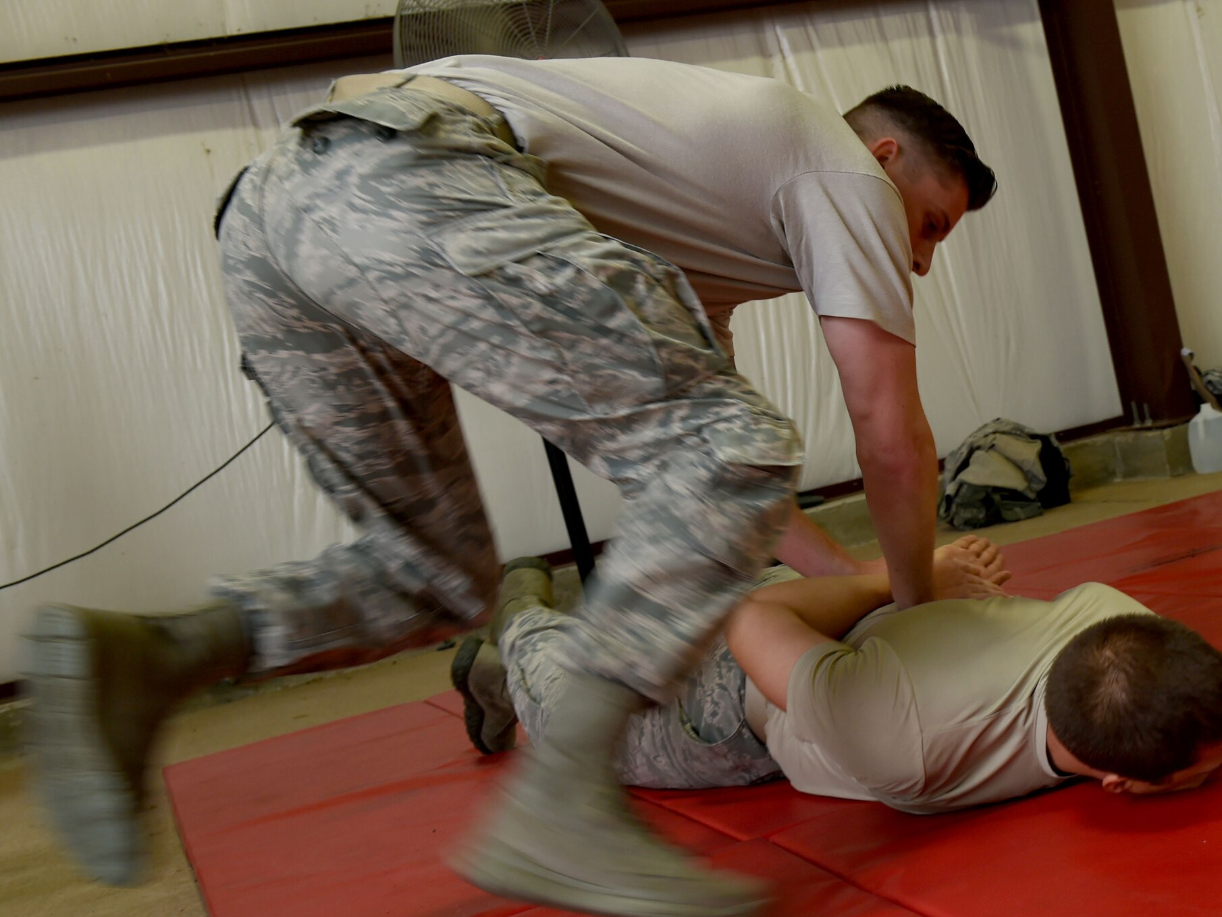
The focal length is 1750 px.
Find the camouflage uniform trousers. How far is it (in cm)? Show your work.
Position in the image: (518, 333)
Edges: (264, 154), (707, 641)
Size in pixels = √((707 - 264)² + (641 - 154)²) = 658 px
Actual size ≈ 76.2 cm
Distance from the camera = focal length × actual size / size in pixels = 1750 × 76.2 / 658 = 202.7 cm
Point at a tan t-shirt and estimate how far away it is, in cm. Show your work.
Position in the image: (710, 179)
Edges: (410, 69), (909, 272)
Size in pixels = √((909 - 410)² + (272 - 69)²) = 539 px
Actual size ≈ 69.0 cm
Distance from the camera = focal length × actual size / size in pixels = 1750 × 69.0 / 539 = 224.0 cm
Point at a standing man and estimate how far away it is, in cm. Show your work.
Position in the image: (568, 348)
Edges: (96, 874), (886, 91)
Size in pixels = √((886 - 96)² + (874 - 91)²) = 1112 px
Actual size ≈ 132.1 cm
Distance from the camera = focal length × actual size / size in pixels = 1750 × 132.1 / 1112 = 207.9 cm
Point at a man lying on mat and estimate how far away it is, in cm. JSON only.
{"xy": [903, 693], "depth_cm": 221.8}
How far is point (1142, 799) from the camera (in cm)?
217.3
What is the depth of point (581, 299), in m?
1.961
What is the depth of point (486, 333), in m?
2.004
